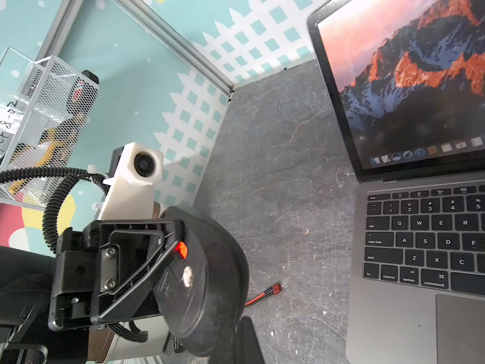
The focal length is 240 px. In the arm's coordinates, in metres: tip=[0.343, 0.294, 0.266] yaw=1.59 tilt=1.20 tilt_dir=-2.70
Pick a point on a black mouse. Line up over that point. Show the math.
Black mouse: at (207, 277)
Spot straight below the gripper: (412, 353)
Offset right in the image ≈ -0.013 m
Offset up in the image ≈ 0.024 m
Image right, in the arm's axes = (cos(yaw), sin(yaw)) = (cos(1.59), sin(1.59)) = (-0.019, 1.000)
Image up, in the arm's axes = (-sin(yaw), cos(yaw)) = (-1.000, -0.019)
Move = offset right × image right + offset up × image up = -0.013 × (-0.019, 1.000) + 0.024 × (-1.000, -0.019) = (-0.024, -0.013) m
Goal = tip + move = (0.343, 0.294) + (-0.024, -0.013) = (0.319, 0.281) m
Length of the move = √((-0.024)² + (-0.013)²) = 0.027 m
Already lined up (within 0.02 m)? 0.027 ≥ 0.02, so no
